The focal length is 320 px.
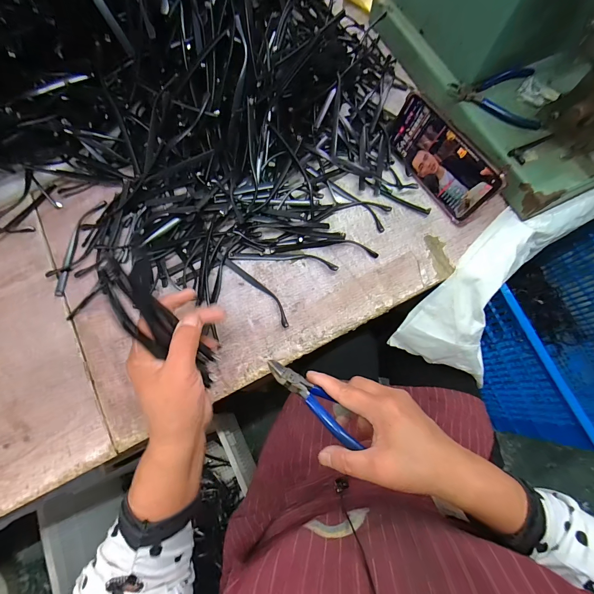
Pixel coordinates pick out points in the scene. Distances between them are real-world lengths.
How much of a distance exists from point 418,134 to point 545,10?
0.637 ft

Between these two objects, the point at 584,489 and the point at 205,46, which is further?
the point at 584,489

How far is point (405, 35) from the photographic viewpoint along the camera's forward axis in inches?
19.01

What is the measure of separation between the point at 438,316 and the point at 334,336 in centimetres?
15.2

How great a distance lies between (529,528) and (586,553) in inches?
1.80

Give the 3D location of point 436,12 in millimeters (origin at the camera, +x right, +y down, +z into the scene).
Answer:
(191, -391, 434)

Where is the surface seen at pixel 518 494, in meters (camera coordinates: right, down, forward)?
(0.167, 0.149, 0.238)

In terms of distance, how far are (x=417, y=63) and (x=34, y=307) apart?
634 mm

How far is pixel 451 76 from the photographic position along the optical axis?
44.0cm

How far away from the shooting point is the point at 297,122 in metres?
0.43

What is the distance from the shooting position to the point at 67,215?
42.7 centimetres

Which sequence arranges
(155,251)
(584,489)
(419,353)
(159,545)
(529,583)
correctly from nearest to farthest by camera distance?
(529,583), (159,545), (155,251), (419,353), (584,489)

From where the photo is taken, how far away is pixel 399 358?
1.878 ft

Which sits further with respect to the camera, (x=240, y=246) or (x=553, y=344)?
(x=553, y=344)

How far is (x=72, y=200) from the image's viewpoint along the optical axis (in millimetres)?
434

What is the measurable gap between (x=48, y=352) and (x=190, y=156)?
0.981ft

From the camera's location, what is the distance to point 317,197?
0.41 metres

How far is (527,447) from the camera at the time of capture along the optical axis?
100.8cm

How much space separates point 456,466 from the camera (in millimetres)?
233

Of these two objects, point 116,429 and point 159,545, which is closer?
point 159,545

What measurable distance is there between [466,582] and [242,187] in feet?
1.39

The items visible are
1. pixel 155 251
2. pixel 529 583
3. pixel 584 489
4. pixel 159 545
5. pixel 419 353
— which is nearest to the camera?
pixel 529 583

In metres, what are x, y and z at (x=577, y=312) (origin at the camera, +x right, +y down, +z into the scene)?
(1.002, 0.056, 1.129)
